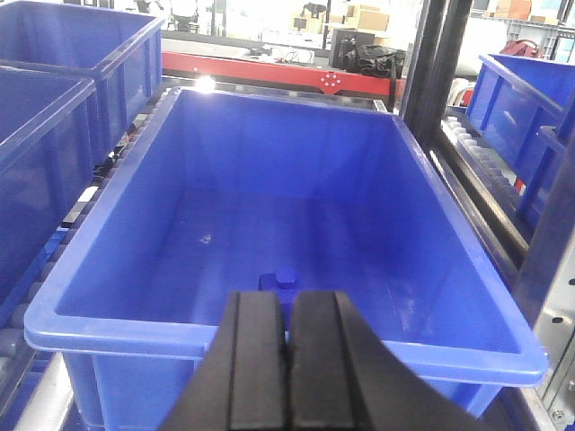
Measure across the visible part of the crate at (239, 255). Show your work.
True size: about 36.0 cm
Opposite edges: (56, 264), (480, 245)
Size in pixels = sqrt((480 - 56)^2 + (264 - 245)^2) = 424 px
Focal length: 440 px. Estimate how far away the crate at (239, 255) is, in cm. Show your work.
Depth = focal length * true size / size in pixels = 440 * 36.0 / 424 = 37.4 cm
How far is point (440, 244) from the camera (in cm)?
45.9
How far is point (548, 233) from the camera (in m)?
0.427
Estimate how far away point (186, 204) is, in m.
0.694
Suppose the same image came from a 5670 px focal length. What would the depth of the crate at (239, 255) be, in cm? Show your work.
Depth = focal length * true size / size in pixels = 5670 * 36.0 / 424 = 481.4 cm
